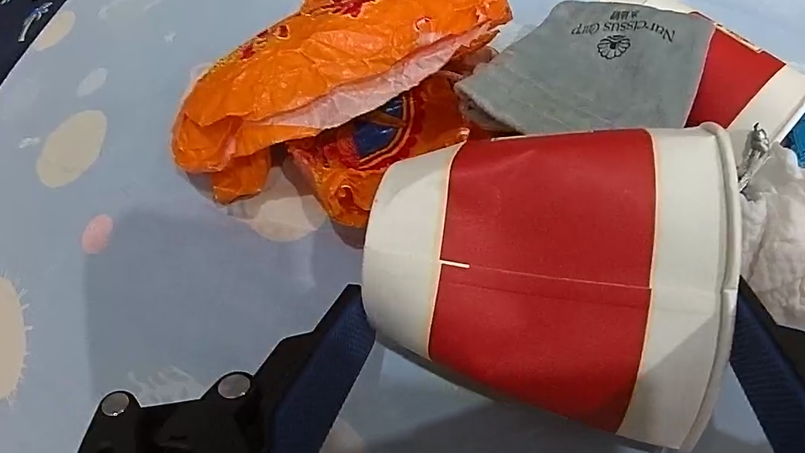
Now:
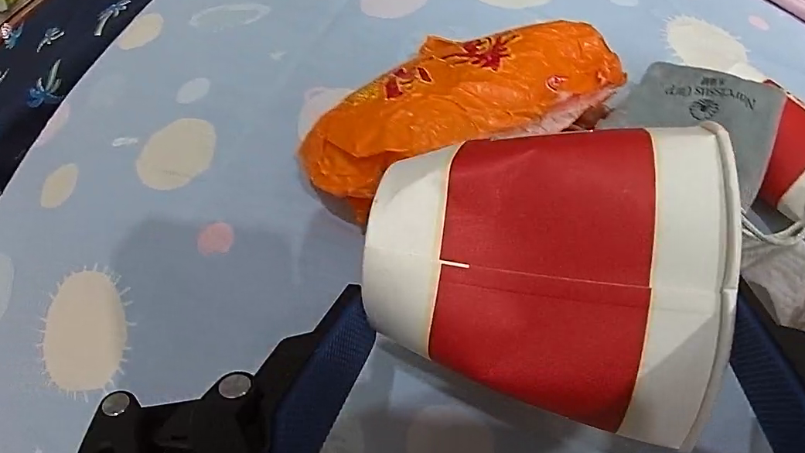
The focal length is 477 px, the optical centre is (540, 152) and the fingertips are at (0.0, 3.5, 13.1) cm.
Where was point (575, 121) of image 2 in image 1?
[445, 66]
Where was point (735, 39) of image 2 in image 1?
out of view
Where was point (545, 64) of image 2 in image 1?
[415, 6]
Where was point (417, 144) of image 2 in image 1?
[257, 104]
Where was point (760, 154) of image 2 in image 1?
[684, 91]
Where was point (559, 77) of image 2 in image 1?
[427, 18]
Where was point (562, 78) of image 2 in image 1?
[431, 18]
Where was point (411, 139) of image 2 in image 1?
[252, 100]
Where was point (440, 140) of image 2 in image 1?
[283, 98]
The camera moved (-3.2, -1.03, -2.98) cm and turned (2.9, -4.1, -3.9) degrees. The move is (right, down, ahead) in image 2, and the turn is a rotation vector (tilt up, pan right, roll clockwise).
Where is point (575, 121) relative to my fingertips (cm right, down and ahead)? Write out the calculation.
Match in image 1: (445, 66)
Lens distortion: small
Corrected for the turn = (445, 66) rotated by (-2.9, 4.1, 3.9) degrees = (486, 87)
Parallax in x = 486 - 575 = -89 px
Pixels from centre = 486 - 540 = -54 px
Depth = (focal length · move right - pixels from centre · move ahead) / parallax = (477 · (-3.2) - (-54) · (-2.98)) / (-89) = (-1526.4 - 160.92) / (-89) = -1687.32 / (-89) = 19.0 cm
Right of the camera = (x - centre x) · depth / focal length = (575 - 540) · 19.0 / 477 = 1.4 cm
Down from the camera = (y - centre y) · depth / focal length = (121 - 152) · 19.0 / 477 = -1.2 cm
Offset = (right, down, depth) - fingertips = (1.4, -1.2, 19.0) - (0.0, 3.5, 13.1) = (1.4, -4.7, 5.9) cm
Is that point where the fingertips would close? no
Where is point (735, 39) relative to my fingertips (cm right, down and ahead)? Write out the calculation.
Match in image 1: out of view, so can't triangulate
Estimated depth ≈ 32.0 cm
Right of the camera ≈ 14.2 cm
Down from the camera ≈ -8.2 cm
Offset = (right, down, depth) - fingertips = (14.2, -8.2, 32.0) - (0.0, 3.5, 13.1) = (14.2, -11.7, 18.9) cm
Is that point where the fingertips would close? no
